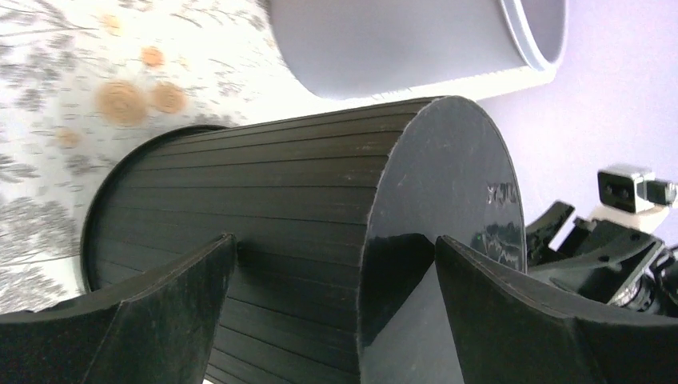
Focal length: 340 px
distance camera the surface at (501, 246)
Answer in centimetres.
about 20.5 centimetres
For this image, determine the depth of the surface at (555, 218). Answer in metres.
about 0.371 metres
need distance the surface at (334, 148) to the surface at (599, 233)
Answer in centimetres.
about 32.7 centimetres
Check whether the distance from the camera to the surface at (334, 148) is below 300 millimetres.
yes
